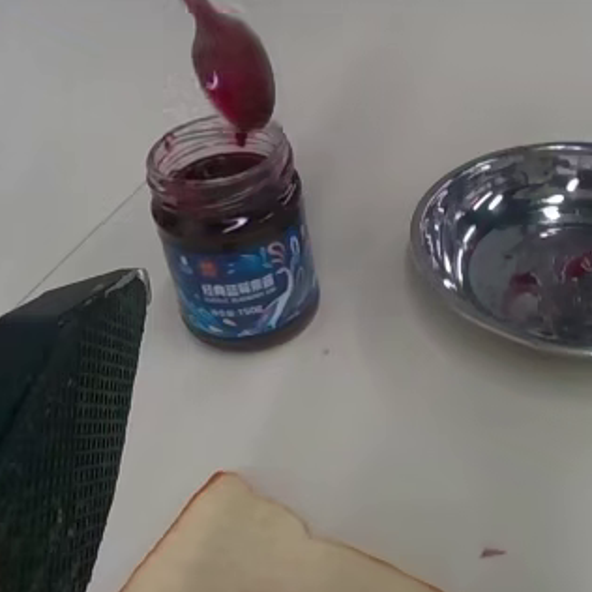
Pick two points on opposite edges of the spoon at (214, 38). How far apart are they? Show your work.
Physical size ~ 2.1 cm
Endpoints: (191, 50), (246, 23)
Apparent size = sqrt((246 - 191)**2 + (50 - 23)**2) = 61 px
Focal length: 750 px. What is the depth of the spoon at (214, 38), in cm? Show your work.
Distance = focal length * physical size / apparent size = 750 * 2.1 / 61 = 25.8 cm
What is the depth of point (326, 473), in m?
0.24
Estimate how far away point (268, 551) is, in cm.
21.0
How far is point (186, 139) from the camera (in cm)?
28.3
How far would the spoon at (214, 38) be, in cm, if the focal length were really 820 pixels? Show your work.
Distance = focal length * physical size / apparent size = 820 * 2.1 / 61 = 28.2 cm
